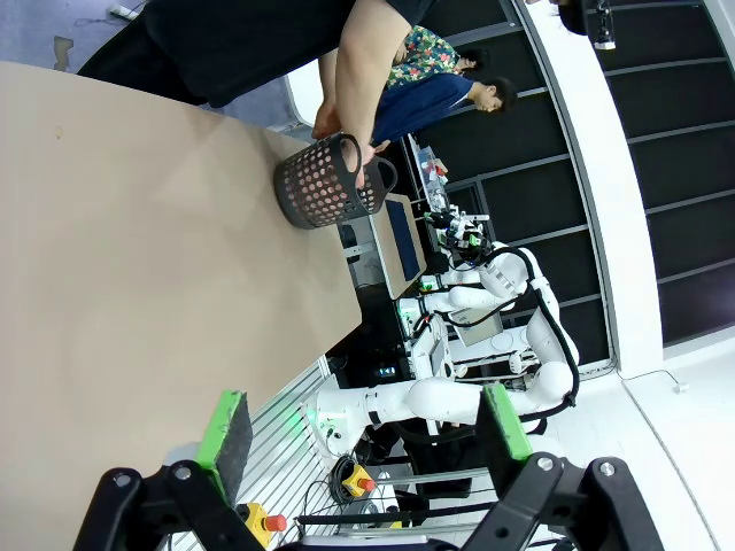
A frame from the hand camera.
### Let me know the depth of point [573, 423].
156.7 inches

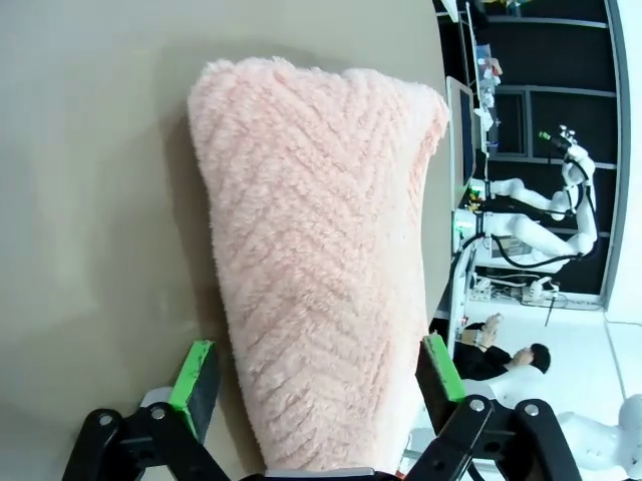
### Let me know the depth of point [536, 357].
80.6 inches

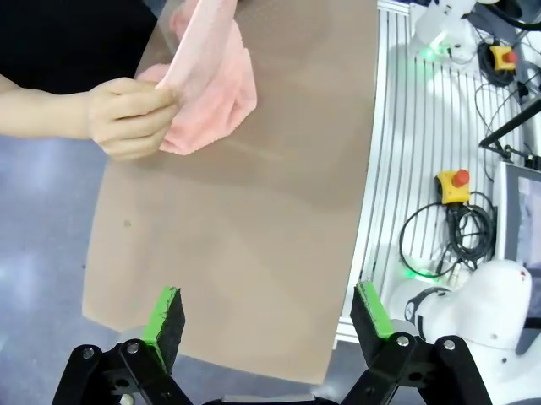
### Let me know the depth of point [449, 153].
29.4 inches

